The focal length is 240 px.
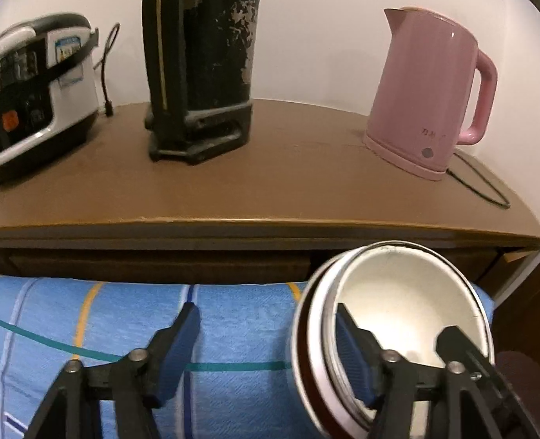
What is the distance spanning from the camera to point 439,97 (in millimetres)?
217

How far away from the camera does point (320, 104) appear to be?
49.3 cm

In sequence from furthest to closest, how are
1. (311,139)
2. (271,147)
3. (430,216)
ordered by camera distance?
(311,139) → (271,147) → (430,216)

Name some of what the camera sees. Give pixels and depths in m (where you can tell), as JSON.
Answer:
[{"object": "rice cooker", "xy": [29, 92]}, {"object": "blue checked cloth", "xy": [221, 327], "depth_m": 0.143}, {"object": "brown wooden sideboard", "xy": [240, 186], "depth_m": 0.190}, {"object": "black flask", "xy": [201, 64], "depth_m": 0.164}, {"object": "pink kettle", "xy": [428, 92], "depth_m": 0.219}]

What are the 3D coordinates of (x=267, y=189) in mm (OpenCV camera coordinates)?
(-2, -24, 191)

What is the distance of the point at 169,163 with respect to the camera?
0.21 m

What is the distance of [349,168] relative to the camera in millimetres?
246

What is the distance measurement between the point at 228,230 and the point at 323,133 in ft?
0.79

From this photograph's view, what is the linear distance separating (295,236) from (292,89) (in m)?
0.42

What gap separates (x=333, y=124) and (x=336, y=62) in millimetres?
194

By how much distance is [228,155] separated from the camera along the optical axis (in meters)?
0.23

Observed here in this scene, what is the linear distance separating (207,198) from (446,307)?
0.595ft

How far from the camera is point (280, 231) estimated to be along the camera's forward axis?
0.17 metres

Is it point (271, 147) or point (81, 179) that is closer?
point (81, 179)

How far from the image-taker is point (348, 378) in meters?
0.07

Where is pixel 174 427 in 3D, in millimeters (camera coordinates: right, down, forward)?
(-52, 112, 87)

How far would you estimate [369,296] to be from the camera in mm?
132

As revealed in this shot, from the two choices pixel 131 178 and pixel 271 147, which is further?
pixel 271 147
